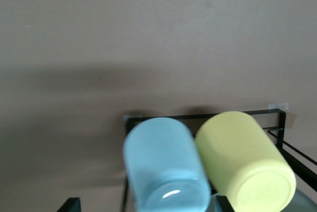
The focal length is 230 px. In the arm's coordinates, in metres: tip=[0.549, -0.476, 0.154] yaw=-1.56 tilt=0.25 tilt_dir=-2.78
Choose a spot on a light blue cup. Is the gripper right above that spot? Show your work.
Light blue cup: pixel (164, 174)
Where the gripper would land: (149, 193)
Offset right in the picture ≈ 0.013 m
Offset up in the picture ≈ 0.013 m
Picture right, in the arm's axes = (cos(yaw), sin(yaw)) = (cos(-1.56), sin(-1.56)) = (0.011, -1.000)
Picture up, in the arm's axes = (-sin(yaw), cos(yaw)) = (1.000, 0.011)
Move = offset right · picture right + offset up · picture up = 0.013 · (0.011, -1.000) + 0.013 · (1.000, 0.011) = (0.013, -0.013) m
Target = tip + move = (0.549, -0.476) + (0.013, -0.013) = (0.562, -0.489) m
Length of the move = √(0.013² + (-0.013)²) = 0.018 m
Lined up (within 0.02 m)? 0.018 < 0.02, so yes
